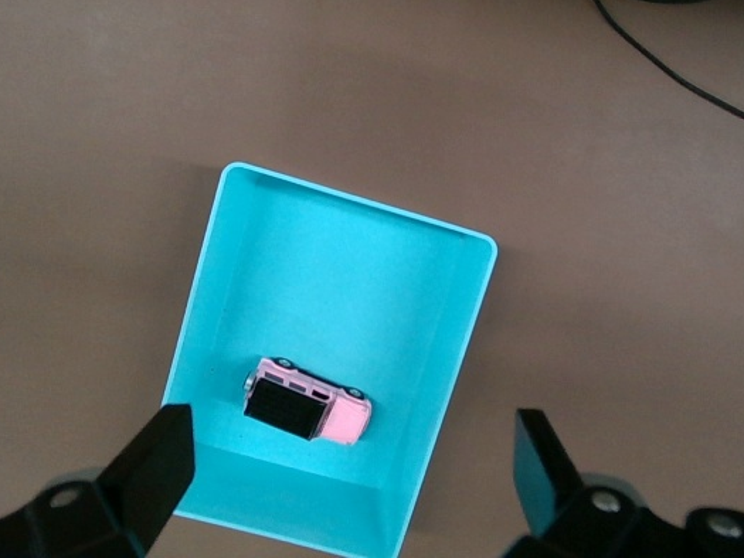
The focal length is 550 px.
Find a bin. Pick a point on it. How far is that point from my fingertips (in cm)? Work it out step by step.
Where the fingertips would meet: pixel (358, 419), depth ≈ 16.4 cm
Bin: pixel (336, 282), depth ≈ 56.2 cm
Forward = object depth − fingertip depth = 56.2 − 16.4 = 39.8 cm
Right of the fingertips ≈ -4.9 cm
Down from the fingertips ≈ 0.4 cm
Total distance = √(forward² + right² + down²) = √(39.8² + (-4.9)² + 0.4²) = 40.1 cm
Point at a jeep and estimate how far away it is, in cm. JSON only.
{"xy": [311, 400], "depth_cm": 51.8}
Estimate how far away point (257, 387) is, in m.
0.514
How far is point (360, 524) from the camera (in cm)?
52.3
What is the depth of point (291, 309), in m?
0.564
